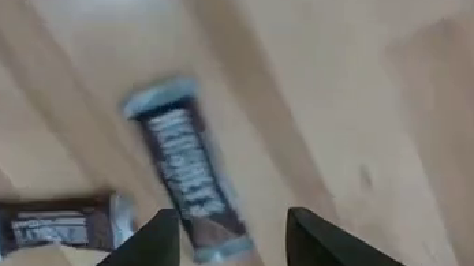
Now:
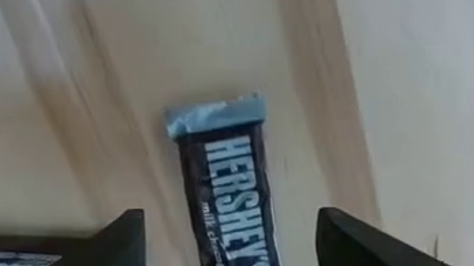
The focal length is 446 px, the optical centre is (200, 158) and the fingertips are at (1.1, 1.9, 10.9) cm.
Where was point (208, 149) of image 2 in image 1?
[154, 122]
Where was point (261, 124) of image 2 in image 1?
[191, 98]
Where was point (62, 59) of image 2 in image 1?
[42, 73]
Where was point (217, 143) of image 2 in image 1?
[161, 117]
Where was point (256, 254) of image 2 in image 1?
[207, 194]
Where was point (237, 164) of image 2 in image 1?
[178, 130]
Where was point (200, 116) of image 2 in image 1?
[144, 100]
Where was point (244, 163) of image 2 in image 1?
[184, 129]
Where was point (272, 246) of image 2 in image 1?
[219, 187]
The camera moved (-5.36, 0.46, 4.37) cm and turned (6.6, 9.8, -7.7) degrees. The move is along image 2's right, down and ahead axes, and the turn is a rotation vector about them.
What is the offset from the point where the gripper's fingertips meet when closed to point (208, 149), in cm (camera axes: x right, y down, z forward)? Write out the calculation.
Match in image 1: (154, 122)
Lens distortion: small
Corrected for the turn = (154, 122) rotated by (-6.6, -9.8, 7.7) degrees = (77, 162)
Parallax in x = 77 - 208 = -131 px
Pixels from centre = 77 - 200 = -123 px
Depth = (focal length * move right - pixels from centre * move ahead) / parallax = (446 * (-5.36) - (-123) * 4.37) / (-131) = (-2390.56 - (-537.51)) / (-131) = -1853.05 / (-131) = 14.1 cm
Right of the camera = (x - centre x) * depth / focal length = (208 - 200) * 14.1 / 446 = 0.3 cm
Down from the camera = (y - centre y) * depth / focal length = (149 - 158) * 14.1 / 446 = -0.3 cm
From the fingertips = (right, down, depth) - fingertips = (0.3, -0.3, 14.1) - (1.1, 1.9, 10.9) = (-0.8, -2.2, 3.2) cm
Between the fingers? no
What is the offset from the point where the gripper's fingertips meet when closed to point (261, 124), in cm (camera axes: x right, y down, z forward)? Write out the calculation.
Match in image 1: (191, 98)
Lens distortion: small
Corrected for the turn = (191, 98) rotated by (-6.6, -9.8, 7.7) degrees = (119, 143)
Parallax in x = 119 - 261 = -142 px
Pixels from centre = 119 - 200 = -81 px
Depth = (focal length * move right - pixels from centre * move ahead) / parallax = (446 * (-5.36) - (-81) * 4.37) / (-142) = (-2390.56 - (-353.97)) / (-142) = -2036.59 / (-142) = 14.3 cm
Right of the camera = (x - centre x) * depth / focal length = (261 - 200) * 14.3 / 446 = 2.0 cm
Down from the camera = (y - centre y) * depth / focal length = (124 - 158) * 14.3 / 446 = -1.1 cm
From the fingertips = (right, down, depth) - fingertips = (2.0, -1.1, 14.3) - (1.1, 1.9, 10.9) = (0.9, -3.0, 3.4) cm
Between the fingers? no
